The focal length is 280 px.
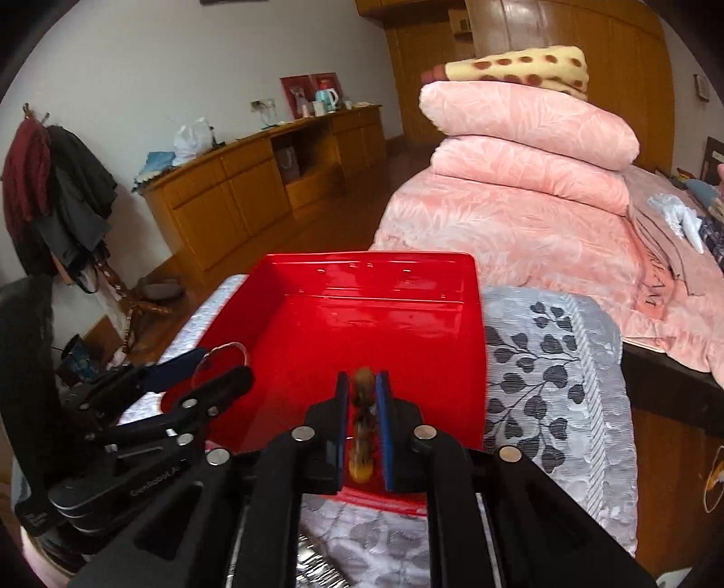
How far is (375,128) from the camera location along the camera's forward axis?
230.9 cm

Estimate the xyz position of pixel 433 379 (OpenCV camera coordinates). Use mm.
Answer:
(65, 65, 243)

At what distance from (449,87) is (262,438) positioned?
0.891 metres

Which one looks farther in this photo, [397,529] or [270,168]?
[270,168]

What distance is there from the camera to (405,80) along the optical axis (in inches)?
112.42

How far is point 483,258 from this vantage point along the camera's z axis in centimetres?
61.2

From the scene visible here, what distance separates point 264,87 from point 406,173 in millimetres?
1484

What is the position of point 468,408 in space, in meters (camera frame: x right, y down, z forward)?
(0.091, 0.085, 0.214)

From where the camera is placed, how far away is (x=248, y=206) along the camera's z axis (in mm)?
1526

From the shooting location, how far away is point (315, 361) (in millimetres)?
282

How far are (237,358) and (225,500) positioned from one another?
254mm

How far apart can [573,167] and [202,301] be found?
1.660 m

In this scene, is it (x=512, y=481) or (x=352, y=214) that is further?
(x=352, y=214)

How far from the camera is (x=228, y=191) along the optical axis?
1.383 m

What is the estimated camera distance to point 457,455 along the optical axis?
0.067 m

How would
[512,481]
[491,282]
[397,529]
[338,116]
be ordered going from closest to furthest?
[512,481] → [397,529] → [491,282] → [338,116]

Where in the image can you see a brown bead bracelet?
[362,421]

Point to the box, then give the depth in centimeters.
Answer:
[407, 317], 30.5 centimeters

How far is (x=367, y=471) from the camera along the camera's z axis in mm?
105
